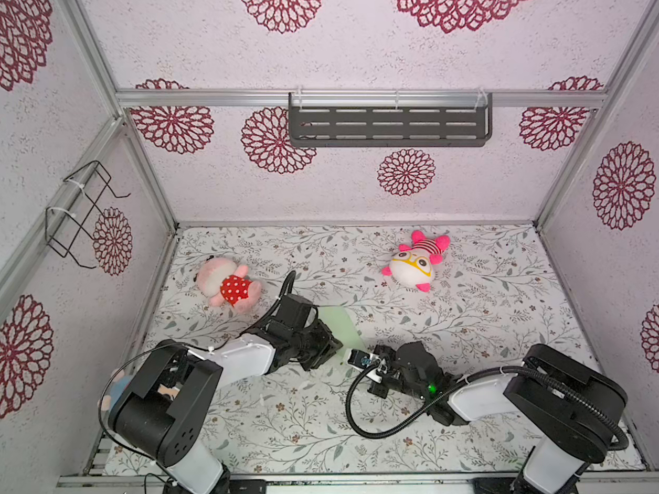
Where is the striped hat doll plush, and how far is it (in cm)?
(107, 402), 81.8 cm
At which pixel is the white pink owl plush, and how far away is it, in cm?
(413, 266), 103.2 cm
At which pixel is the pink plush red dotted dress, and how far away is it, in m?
(222, 281), 1.012 m
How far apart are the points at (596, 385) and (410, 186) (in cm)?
81.1
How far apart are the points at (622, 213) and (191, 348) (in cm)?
99.9
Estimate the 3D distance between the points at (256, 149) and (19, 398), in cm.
75.6
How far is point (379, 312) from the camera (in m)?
1.03
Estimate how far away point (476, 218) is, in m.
1.28
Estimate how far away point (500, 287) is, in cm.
108.7
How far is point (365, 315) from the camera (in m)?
1.03
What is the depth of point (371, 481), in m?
0.79
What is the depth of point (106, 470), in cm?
79.4
